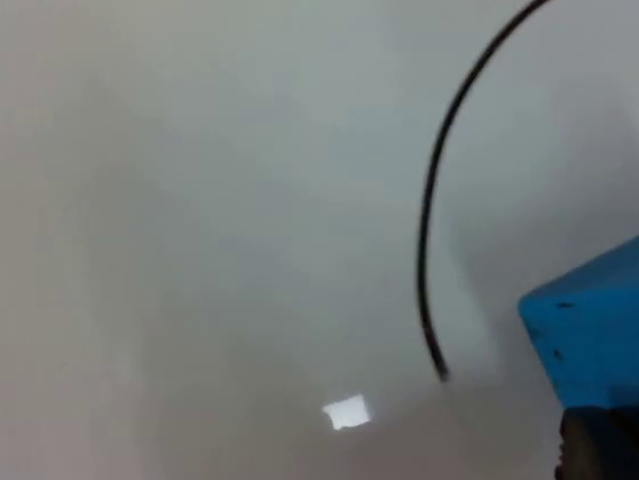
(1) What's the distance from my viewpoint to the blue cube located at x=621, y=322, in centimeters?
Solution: About 11.3 cm.
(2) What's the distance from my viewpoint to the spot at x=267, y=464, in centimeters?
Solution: About 13.0 cm.
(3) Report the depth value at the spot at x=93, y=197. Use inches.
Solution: About 5.2 in.
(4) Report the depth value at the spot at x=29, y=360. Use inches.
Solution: About 4.9 in.
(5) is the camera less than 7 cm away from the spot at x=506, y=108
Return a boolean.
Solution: False
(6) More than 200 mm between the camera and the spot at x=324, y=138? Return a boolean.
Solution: False
